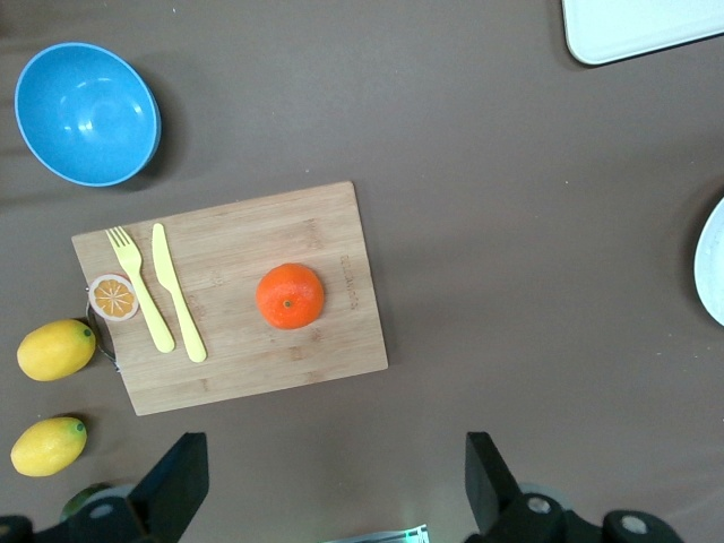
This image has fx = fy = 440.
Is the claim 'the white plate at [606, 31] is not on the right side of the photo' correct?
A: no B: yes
A
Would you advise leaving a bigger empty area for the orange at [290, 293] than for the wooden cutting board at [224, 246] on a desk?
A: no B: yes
A
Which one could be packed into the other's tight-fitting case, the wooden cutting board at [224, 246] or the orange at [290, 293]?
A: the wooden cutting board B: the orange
B
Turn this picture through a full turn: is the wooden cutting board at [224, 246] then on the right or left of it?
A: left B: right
A
